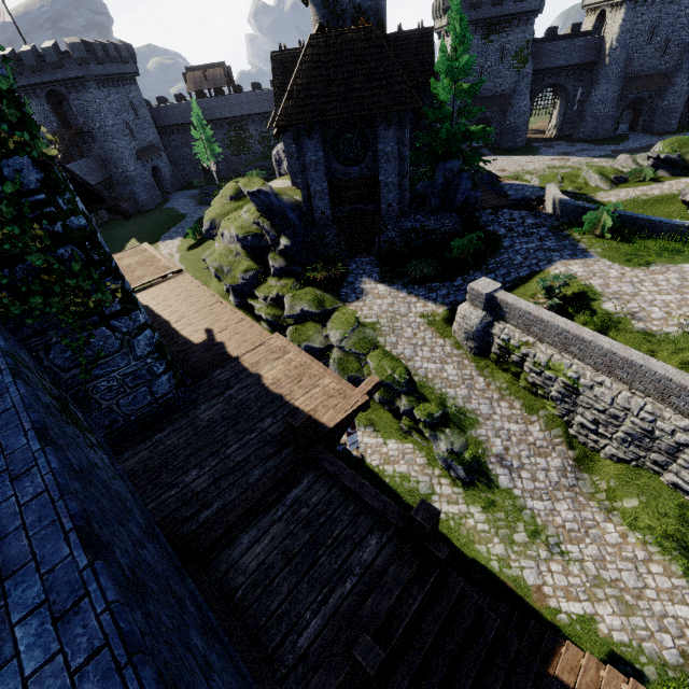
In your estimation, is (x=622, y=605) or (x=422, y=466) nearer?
(x=622, y=605)

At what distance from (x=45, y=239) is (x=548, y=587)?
48.6 ft

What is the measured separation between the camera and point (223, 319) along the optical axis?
12219 millimetres

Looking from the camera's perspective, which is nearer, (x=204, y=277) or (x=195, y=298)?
(x=195, y=298)

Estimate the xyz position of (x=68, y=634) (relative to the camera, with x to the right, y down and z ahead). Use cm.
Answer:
(-168, 176, 209)

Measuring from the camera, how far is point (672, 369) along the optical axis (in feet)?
33.2

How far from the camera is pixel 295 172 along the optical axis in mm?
29609

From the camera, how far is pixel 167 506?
6.90 m

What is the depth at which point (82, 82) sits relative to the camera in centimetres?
3822

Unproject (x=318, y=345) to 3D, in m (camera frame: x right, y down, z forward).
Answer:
(-1.32, 0.03, 17.28)

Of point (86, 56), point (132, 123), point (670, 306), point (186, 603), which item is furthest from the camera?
point (132, 123)

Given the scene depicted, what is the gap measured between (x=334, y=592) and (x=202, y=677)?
10.9 feet

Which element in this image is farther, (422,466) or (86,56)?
(86,56)

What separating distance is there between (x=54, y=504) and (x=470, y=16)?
5838 centimetres

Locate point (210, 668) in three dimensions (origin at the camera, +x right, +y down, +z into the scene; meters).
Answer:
(-1.16, 2.79, 2.97)

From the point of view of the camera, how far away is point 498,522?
1149cm

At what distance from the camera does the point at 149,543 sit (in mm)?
4230

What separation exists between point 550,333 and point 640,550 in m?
7.15

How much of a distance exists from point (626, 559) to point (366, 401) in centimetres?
962

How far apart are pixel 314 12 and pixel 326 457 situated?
1219 inches

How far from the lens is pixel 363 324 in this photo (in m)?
17.2

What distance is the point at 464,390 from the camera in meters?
14.5

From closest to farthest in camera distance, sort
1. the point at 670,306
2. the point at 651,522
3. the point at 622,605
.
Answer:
1. the point at 622,605
2. the point at 651,522
3. the point at 670,306
